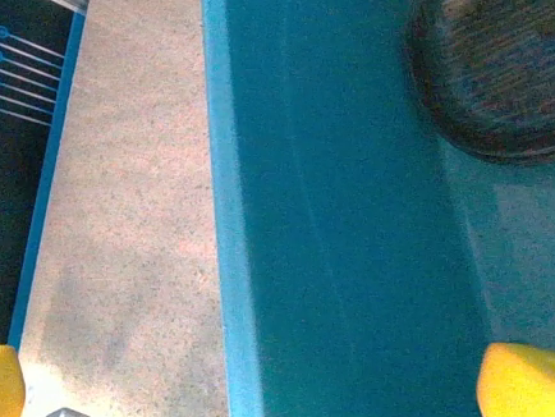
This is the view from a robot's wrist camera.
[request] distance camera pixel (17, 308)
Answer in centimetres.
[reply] Approx. 68.5 cm.
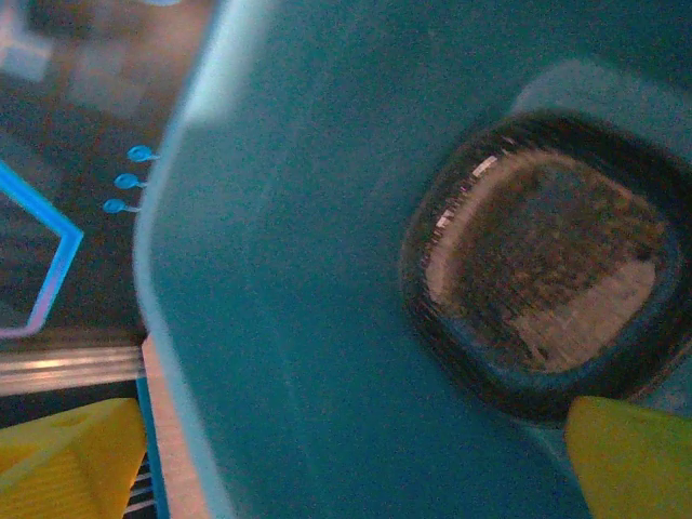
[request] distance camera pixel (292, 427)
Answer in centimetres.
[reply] Approx. 16.3 cm.
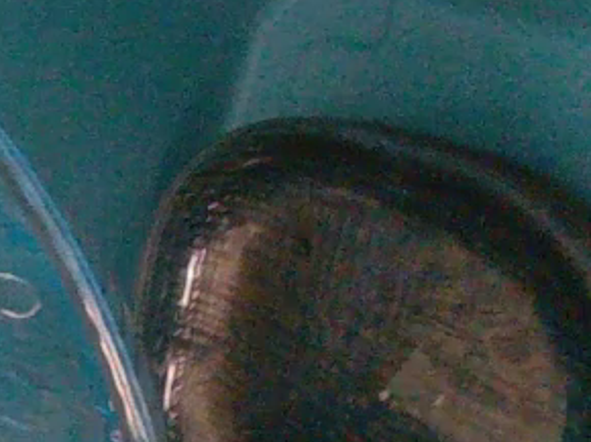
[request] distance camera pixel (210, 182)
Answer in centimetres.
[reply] Approx. 22.9 cm.
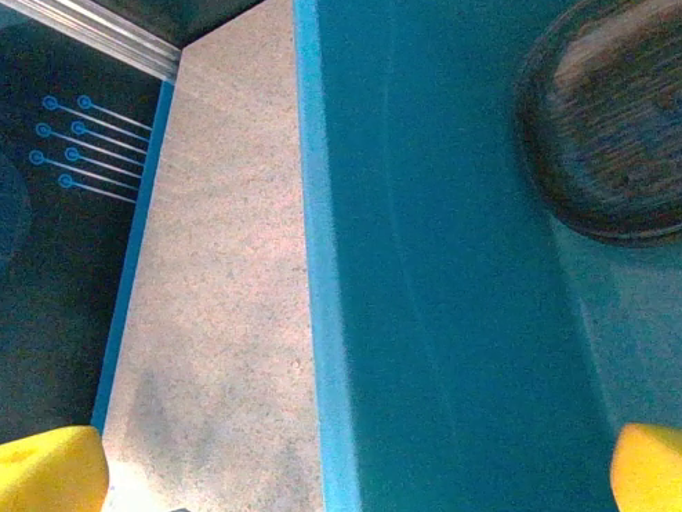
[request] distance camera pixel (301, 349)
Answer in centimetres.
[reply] Approx. 44.6 cm.
